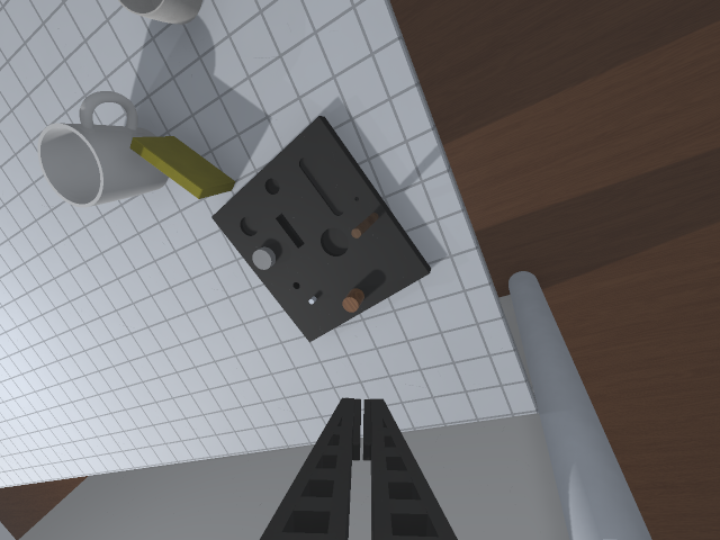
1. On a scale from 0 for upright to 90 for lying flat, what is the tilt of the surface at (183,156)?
Around 0°.
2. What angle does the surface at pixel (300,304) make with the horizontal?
Around 0°.
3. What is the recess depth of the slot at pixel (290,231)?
Around 0.01 m.
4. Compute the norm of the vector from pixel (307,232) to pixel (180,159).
Around 0.15 m.
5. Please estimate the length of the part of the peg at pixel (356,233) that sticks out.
Around 0.06 m.
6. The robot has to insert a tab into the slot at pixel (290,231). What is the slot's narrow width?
Around 0.01 m.
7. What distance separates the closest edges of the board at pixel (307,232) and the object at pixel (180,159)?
Around 0.01 m.
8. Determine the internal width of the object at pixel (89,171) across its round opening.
Around 0.07 m.
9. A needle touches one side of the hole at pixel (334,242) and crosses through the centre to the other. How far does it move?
Around 0.03 m.
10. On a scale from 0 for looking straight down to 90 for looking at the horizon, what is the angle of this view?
Around 26°.
